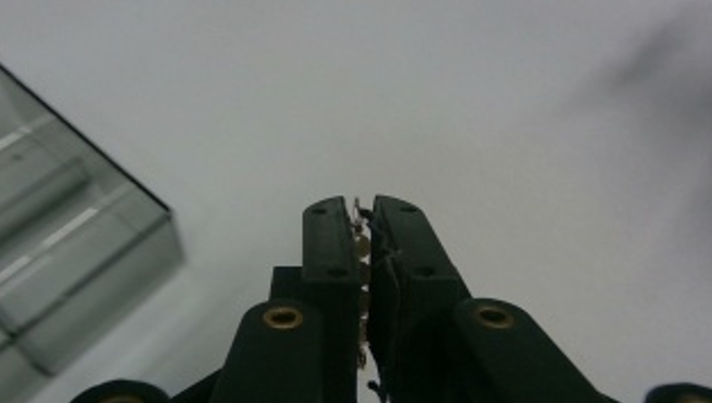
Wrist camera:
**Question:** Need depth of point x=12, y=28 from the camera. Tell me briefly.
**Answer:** Maybe 0.265 m.

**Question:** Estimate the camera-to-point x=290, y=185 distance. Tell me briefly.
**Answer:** About 0.229 m.

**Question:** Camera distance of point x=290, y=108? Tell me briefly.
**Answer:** Roughly 0.258 m from the viewpoint.

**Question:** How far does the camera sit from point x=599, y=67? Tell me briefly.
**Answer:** I'd say 0.308 m.

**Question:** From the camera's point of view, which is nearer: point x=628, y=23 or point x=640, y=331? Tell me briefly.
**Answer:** That's point x=640, y=331.

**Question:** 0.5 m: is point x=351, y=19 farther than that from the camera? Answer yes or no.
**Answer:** No.

